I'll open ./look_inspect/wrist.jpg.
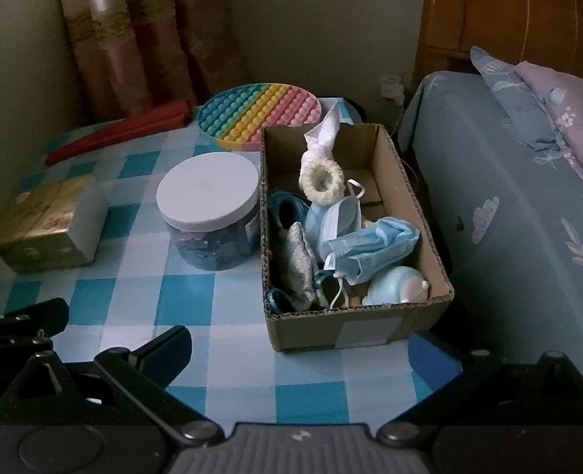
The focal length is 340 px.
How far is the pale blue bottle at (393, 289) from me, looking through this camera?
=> 247 millimetres.
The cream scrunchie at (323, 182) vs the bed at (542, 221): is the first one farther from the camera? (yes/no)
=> No.
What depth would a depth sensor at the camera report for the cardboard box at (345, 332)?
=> 247 millimetres.
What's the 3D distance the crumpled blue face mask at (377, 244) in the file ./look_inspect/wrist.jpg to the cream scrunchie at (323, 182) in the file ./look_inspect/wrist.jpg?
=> 109 millimetres.
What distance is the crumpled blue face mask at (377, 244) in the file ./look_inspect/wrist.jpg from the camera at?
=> 259 millimetres.
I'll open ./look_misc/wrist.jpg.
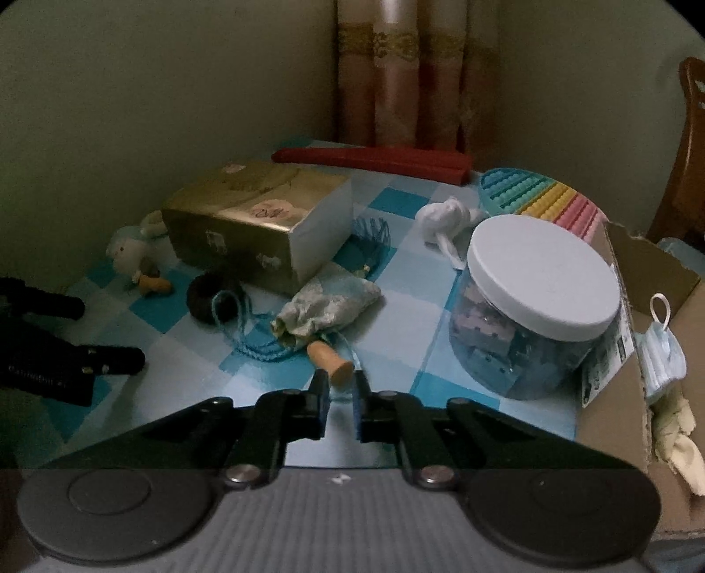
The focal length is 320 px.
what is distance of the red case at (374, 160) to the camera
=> 412 millimetres.
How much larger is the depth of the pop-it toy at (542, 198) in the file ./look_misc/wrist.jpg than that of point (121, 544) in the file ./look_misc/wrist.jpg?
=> 326 millimetres.
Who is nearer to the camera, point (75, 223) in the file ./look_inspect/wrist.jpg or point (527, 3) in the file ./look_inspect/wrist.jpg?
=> Point (75, 223) in the file ./look_inspect/wrist.jpg.
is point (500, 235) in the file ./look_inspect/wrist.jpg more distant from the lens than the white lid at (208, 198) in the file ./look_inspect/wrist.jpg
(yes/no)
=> Yes.
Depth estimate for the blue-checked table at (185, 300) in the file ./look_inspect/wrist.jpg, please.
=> 313 millimetres.
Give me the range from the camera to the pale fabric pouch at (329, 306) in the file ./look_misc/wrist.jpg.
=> 209 millimetres.
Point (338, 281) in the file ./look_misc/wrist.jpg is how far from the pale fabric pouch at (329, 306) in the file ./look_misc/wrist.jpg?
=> 25 millimetres.
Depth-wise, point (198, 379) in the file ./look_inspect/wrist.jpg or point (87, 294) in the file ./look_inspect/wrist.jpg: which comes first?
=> Point (198, 379) in the file ./look_inspect/wrist.jpg.
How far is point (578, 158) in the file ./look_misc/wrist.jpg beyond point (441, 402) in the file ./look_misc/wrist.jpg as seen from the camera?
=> 626 millimetres.
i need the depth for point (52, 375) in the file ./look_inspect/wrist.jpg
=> 66 millimetres.
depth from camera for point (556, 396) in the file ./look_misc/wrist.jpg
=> 174 millimetres.
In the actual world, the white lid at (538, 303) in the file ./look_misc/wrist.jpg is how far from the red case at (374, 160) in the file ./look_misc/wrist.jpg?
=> 338 millimetres.
